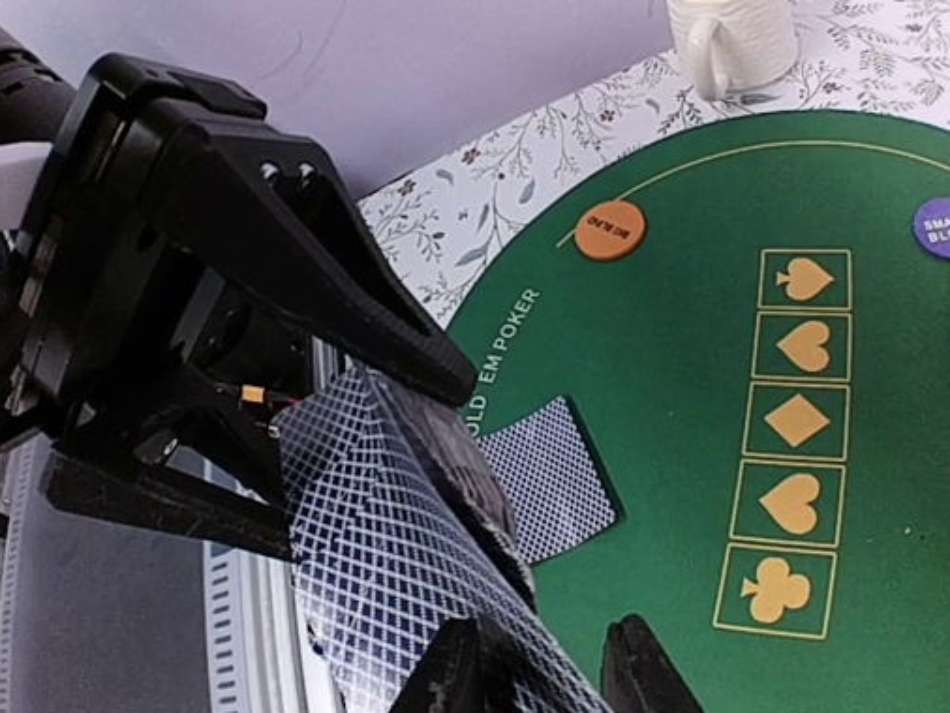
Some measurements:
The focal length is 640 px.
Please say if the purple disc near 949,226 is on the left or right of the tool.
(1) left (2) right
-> 2
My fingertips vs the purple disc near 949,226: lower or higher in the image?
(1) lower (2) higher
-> 1
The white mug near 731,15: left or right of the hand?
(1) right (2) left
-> 1
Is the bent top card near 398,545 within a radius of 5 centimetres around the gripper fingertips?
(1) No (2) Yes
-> 2
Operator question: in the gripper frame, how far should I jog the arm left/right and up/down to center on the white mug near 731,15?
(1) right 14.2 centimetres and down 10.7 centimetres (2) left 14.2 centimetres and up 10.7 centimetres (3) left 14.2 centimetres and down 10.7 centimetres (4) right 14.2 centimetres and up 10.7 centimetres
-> 4
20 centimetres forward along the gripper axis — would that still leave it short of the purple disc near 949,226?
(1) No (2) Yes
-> 2
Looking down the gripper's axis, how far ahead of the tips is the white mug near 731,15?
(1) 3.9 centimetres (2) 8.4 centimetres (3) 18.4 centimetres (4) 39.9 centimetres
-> 4
